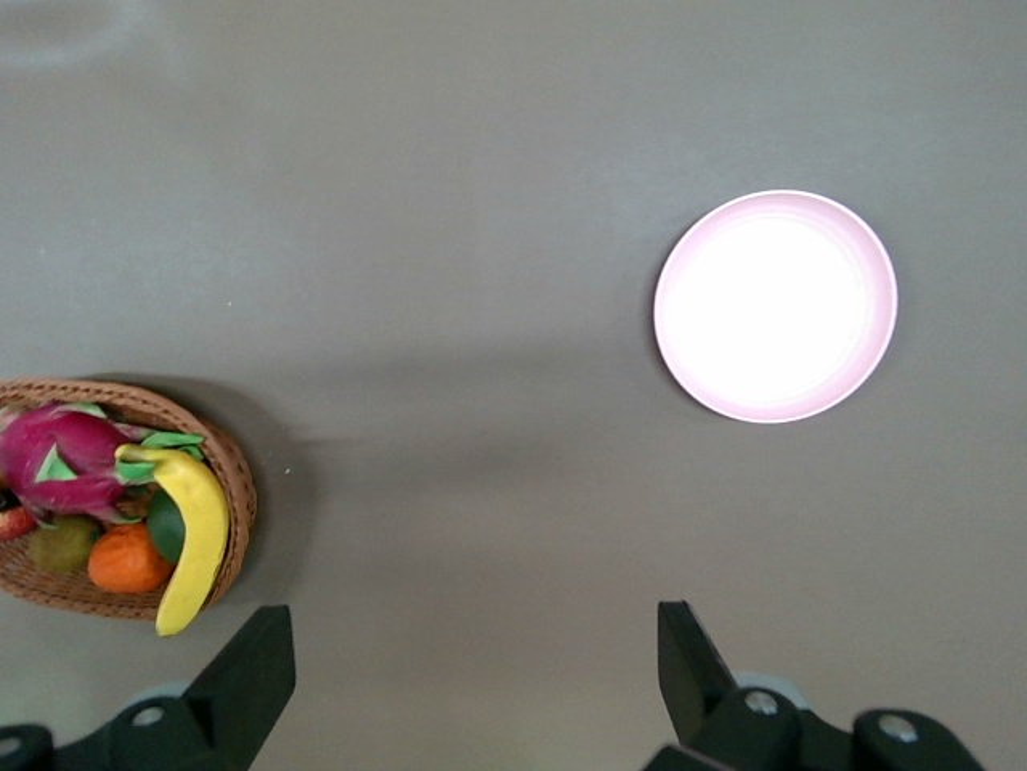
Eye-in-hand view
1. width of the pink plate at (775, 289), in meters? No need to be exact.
My estimate is 0.20 m.
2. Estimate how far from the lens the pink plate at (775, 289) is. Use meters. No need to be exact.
Its depth is about 0.54 m.
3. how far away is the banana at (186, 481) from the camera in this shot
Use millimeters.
It's about 543 mm away.
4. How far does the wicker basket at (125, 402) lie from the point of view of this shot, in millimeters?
About 578 mm from the camera.
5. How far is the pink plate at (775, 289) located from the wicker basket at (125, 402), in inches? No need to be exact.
They're about 24 in apart.
